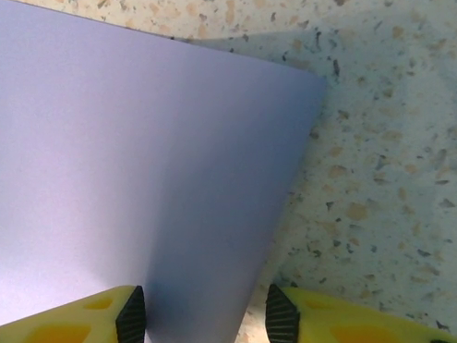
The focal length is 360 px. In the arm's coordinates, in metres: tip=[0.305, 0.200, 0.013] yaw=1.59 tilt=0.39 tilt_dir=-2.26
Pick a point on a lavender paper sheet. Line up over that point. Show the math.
Lavender paper sheet: pixel (138, 155)
Where the gripper would land: (210, 296)
Offset right in the picture ≈ -0.019 m
Offset up in the picture ≈ 0.037 m
Picture right, in the arm's axes = (cos(yaw), sin(yaw)) = (cos(1.59), sin(1.59)) = (-0.019, 1.000)
Picture up, in the arm's axes = (-sin(yaw), cos(yaw)) = (-1.000, -0.019)
Move = offset right × picture right + offset up × picture up = -0.019 × (-0.019, 1.000) + 0.037 × (-1.000, -0.019) = (-0.037, -0.020) m
Goal = tip + move = (0.305, 0.200) + (-0.037, -0.020) = (0.268, 0.180) m
Length of the move = √((-0.037)² + (-0.020)²) = 0.042 m
Lined up before the move (within 0.02 m)? 0.042 ≥ 0.02, so no
